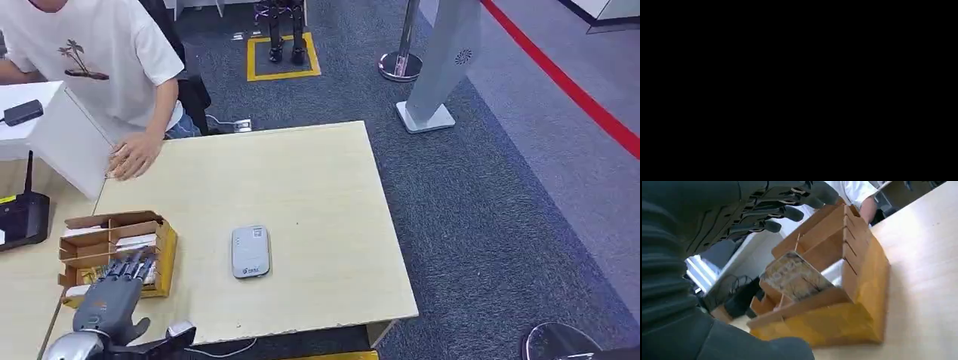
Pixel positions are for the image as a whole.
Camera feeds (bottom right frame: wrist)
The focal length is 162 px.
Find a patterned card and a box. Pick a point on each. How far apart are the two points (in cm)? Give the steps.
Patterned card: at (794, 276), depth: about 14.0 cm
Box: at (865, 293), depth: about 13.9 cm
Gap across the image: about 6.3 cm
Depth gap = 14.0 - 13.9 = 0.1 cm
Straight-line distance = sqrt(gap across the image^2 + depth gap^2) = sqrt(6.3^2 + 0.1^2) = 6.3 cm
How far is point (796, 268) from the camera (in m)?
0.132
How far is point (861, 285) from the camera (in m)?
0.141
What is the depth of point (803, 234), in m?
0.270
